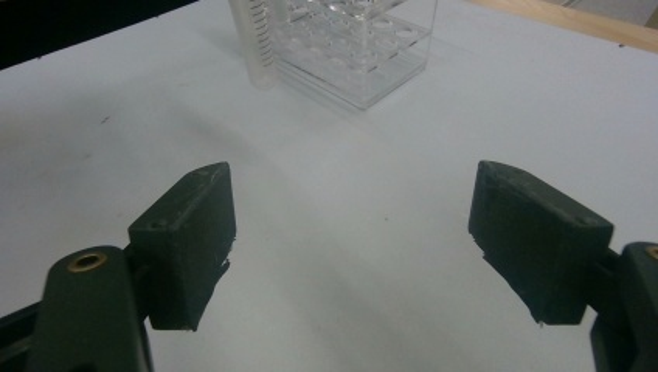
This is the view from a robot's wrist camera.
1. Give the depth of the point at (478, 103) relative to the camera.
Depth: 25.6cm.
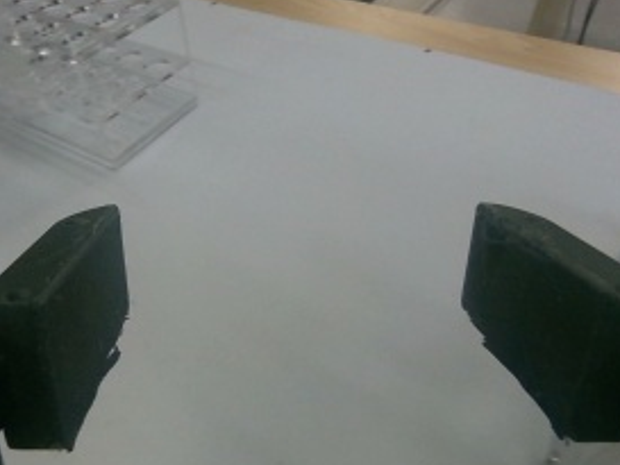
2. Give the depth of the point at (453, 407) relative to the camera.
Depth: 19.1cm.
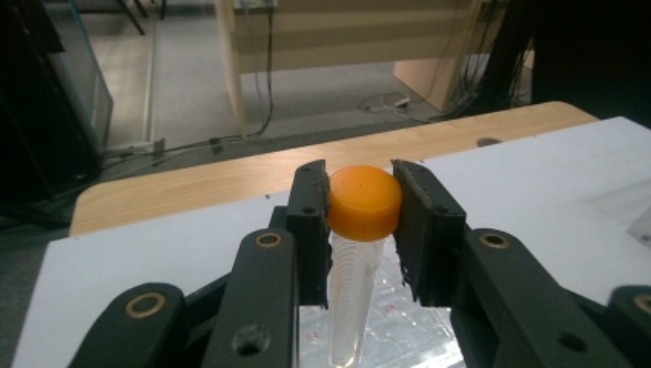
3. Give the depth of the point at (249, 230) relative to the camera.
Depth: 32.3cm.
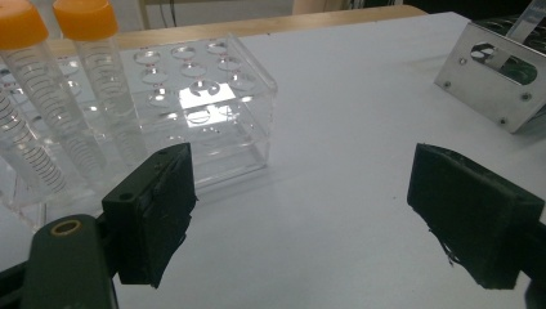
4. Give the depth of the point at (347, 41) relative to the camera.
Depth: 39.8cm.
